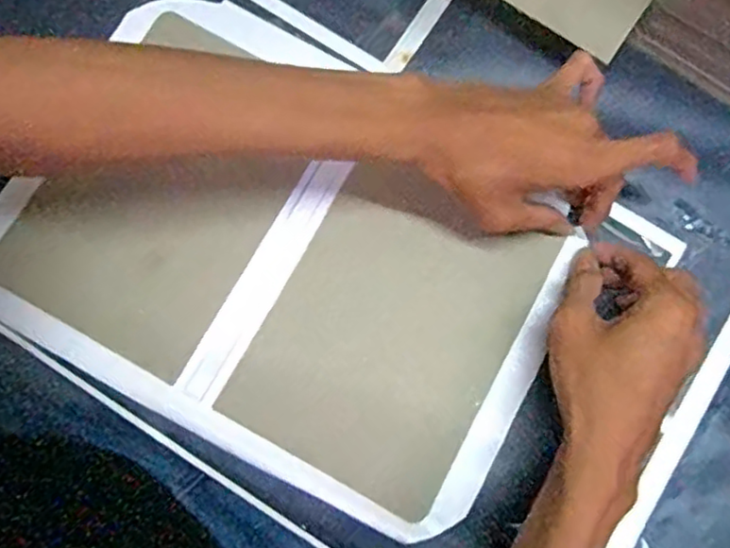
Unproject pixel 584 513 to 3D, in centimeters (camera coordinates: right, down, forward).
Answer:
(10.9, 11.9, 33.1)

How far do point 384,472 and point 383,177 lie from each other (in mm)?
185

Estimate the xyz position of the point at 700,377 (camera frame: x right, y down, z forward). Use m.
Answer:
(0.214, 0.066, 0.415)

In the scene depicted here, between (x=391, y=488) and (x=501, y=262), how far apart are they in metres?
0.156

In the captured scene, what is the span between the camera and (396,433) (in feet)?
1.359

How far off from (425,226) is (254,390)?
0.493 ft

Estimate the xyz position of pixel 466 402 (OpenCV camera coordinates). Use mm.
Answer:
(63, 79, 413)

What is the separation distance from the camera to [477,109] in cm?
33.4

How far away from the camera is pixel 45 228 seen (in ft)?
1.443

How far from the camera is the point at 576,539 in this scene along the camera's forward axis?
0.329 metres

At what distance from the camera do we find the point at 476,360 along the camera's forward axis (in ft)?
1.372

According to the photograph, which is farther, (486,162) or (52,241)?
(52,241)

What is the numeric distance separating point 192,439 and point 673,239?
13.18 inches

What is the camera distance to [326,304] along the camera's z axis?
431mm

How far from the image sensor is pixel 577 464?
0.340 m

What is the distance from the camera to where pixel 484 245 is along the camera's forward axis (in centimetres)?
42.9

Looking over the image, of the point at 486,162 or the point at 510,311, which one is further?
the point at 510,311

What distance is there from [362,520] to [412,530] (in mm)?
30

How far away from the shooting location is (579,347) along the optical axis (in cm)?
35.4

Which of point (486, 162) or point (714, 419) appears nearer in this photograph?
point (486, 162)

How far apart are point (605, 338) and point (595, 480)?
0.072m
